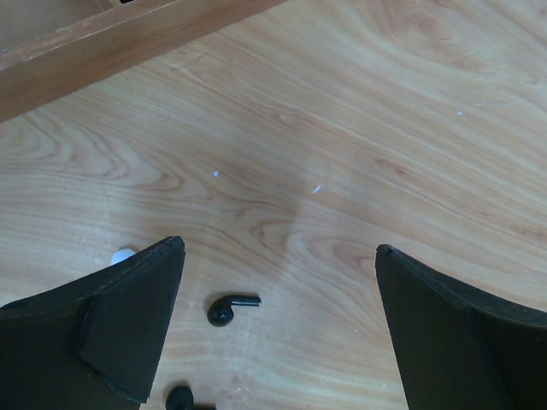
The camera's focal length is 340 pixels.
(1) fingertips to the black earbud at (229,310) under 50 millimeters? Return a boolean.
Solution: False
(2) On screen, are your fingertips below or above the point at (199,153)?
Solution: Below.
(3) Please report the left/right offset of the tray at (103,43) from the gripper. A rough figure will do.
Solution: 77 millimeters left.
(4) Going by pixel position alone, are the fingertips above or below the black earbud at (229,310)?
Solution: Above.
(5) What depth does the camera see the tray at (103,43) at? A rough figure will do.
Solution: 144 millimeters.
